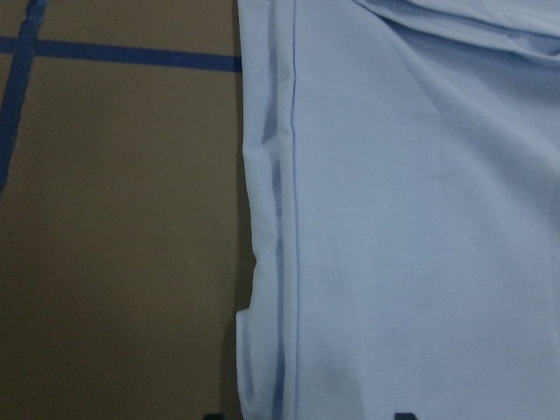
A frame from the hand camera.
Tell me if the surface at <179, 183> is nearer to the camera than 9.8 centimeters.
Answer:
No.
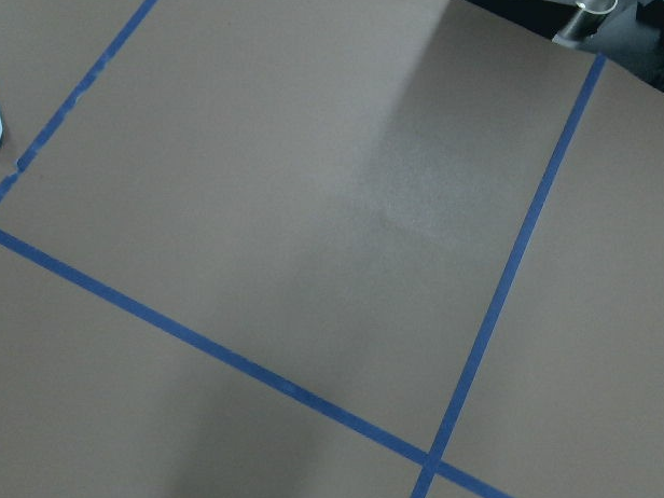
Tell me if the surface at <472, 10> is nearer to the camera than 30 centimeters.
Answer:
No.
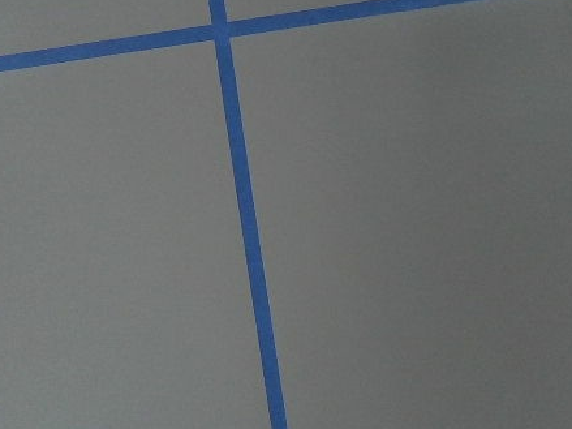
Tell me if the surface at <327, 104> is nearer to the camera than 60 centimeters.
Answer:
Yes.
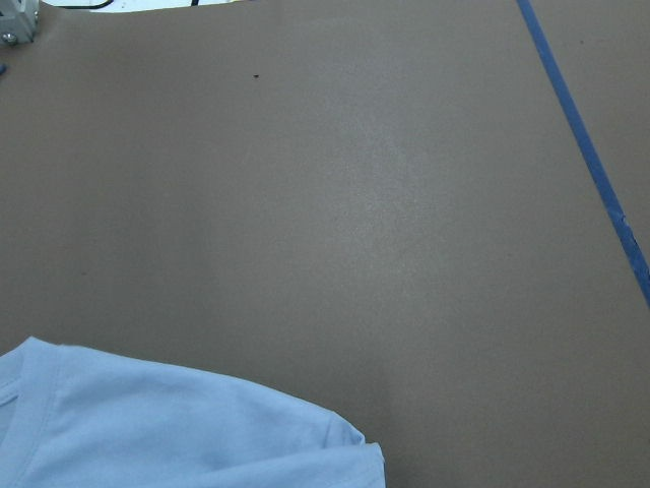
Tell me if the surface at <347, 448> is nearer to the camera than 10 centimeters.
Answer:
No.
